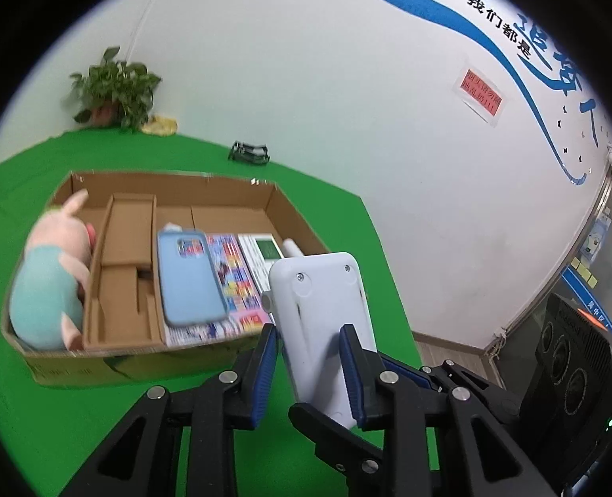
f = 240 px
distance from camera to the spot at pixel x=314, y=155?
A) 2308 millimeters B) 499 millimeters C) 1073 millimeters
C
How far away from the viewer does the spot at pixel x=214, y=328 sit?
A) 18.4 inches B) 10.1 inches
B
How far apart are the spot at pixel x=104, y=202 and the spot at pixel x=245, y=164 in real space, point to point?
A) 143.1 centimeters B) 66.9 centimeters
B
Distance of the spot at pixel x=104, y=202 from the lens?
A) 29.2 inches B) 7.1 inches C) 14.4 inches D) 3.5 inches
C
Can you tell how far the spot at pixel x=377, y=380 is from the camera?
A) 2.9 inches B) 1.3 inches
A
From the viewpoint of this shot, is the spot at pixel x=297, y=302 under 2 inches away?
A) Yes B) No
B
